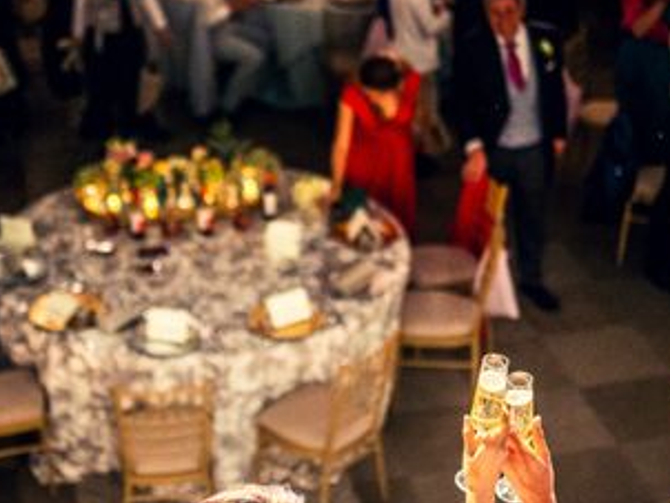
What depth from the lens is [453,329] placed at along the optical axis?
6.02m

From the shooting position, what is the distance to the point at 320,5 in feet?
29.2

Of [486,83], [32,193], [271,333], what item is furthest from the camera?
[32,193]

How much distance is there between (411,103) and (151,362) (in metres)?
2.00

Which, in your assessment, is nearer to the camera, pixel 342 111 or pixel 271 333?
pixel 271 333

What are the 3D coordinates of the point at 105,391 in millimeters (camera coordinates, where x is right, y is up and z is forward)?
(-918, -560, 5388)

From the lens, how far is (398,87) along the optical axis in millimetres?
6419

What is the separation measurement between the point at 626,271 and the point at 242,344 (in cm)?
279

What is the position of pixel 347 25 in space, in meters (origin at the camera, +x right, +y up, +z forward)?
(0.08, 1.47, 8.87)

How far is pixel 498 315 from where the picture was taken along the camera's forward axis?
6508mm

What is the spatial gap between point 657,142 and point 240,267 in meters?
2.53

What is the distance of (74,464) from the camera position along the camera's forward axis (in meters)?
5.64

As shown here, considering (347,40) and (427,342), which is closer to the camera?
(427,342)

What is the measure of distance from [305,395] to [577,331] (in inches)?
75.2

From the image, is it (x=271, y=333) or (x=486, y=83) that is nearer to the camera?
(x=271, y=333)

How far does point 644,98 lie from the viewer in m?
7.07

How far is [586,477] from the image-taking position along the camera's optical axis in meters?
5.76

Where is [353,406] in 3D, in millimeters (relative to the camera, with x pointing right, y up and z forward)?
(73, -610, 5346)

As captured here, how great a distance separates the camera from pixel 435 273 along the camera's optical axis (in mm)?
6391

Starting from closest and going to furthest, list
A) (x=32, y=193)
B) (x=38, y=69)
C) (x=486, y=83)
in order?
(x=486, y=83)
(x=32, y=193)
(x=38, y=69)

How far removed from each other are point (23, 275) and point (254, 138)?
347 cm

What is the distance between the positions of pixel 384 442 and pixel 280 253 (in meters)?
0.99

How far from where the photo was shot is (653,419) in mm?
6146
